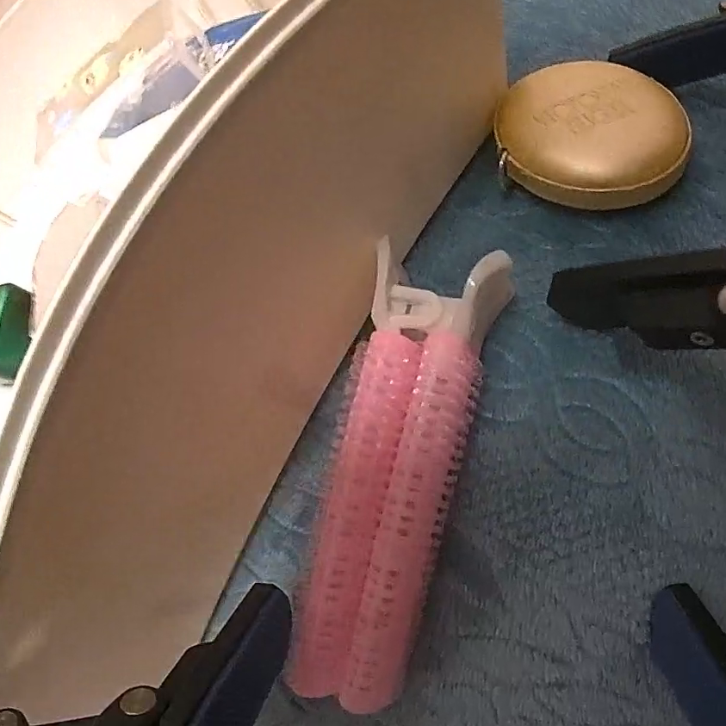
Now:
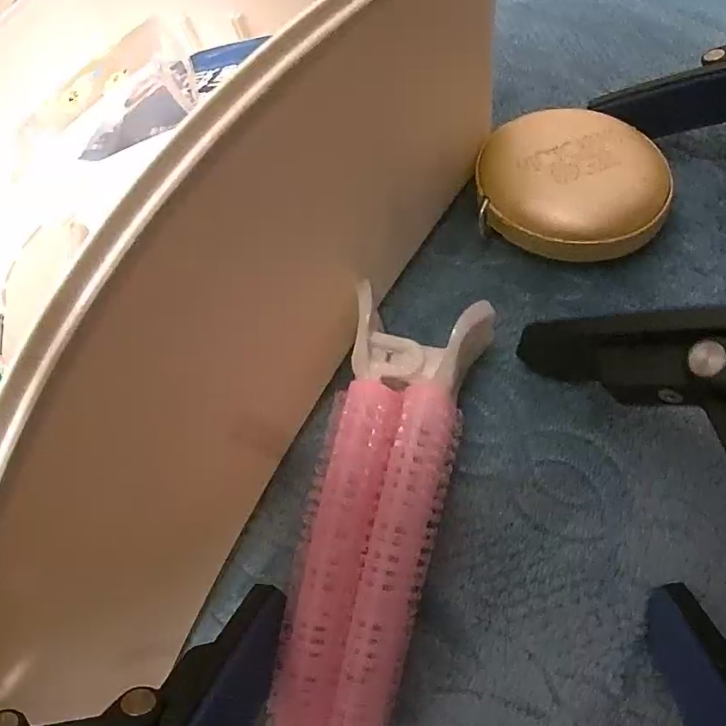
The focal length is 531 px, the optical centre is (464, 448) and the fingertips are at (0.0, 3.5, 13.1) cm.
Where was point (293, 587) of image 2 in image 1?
[317, 533]
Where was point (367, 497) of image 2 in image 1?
[385, 445]
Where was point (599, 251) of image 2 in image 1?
[619, 198]
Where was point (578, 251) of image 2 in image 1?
[597, 199]
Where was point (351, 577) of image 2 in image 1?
[369, 523]
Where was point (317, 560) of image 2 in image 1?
[336, 506]
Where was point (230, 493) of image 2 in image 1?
[260, 446]
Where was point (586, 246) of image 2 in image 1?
[604, 194]
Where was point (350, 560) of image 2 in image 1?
[368, 506]
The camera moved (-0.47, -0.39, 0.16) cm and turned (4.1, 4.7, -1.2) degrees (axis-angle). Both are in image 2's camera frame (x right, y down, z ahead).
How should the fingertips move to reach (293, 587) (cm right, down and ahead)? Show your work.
Same point in image 1: (317, 533)
Lens distortion: too large to triangulate
Estimated depth ~ 11.5 cm
Right of the camera ~ -3.9 cm
Down from the camera ~ 3.2 cm
Offset = (right, down, depth) - fingertips = (-3.9, 3.2, 11.5) - (0.0, 3.5, 13.1) = (-3.9, -0.3, -1.6) cm
Would the fingertips close on that exact spot? maybe
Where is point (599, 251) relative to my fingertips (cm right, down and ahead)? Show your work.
Same point in image 1: (619, 198)
Lens distortion: too large to triangulate
Estimated depth ~ 13.5 cm
Right of the camera ~ 3.7 cm
Down from the camera ~ -5.4 cm
Offset = (right, down, depth) - fingertips = (3.7, -5.4, 13.5) - (0.0, 3.5, 13.1) = (3.7, -8.9, 0.4) cm
Would the fingertips close on that exact spot? no
